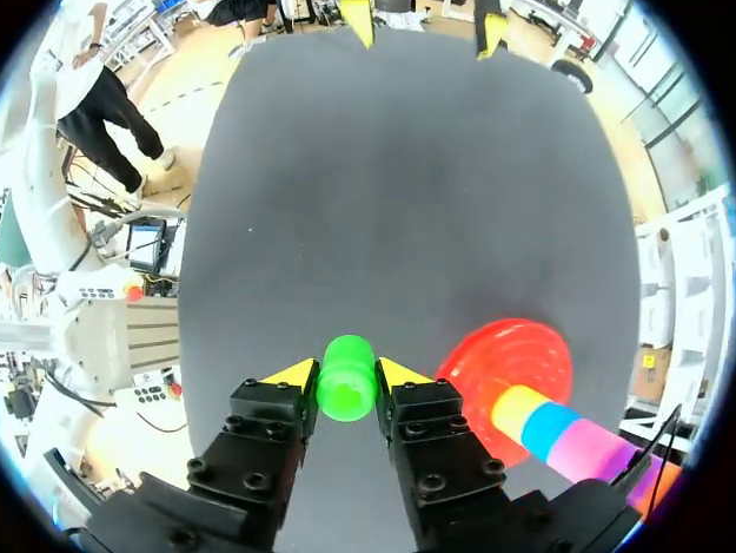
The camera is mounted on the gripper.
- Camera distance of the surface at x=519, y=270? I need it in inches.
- 8.5 inches
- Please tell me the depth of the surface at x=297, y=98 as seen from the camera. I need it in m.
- 0.242 metres
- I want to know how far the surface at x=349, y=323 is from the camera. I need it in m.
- 0.214 metres
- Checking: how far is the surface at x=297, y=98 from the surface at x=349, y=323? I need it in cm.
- 27.2 centimetres
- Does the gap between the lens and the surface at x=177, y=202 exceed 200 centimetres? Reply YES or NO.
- NO
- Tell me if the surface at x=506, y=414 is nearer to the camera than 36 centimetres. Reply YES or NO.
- YES
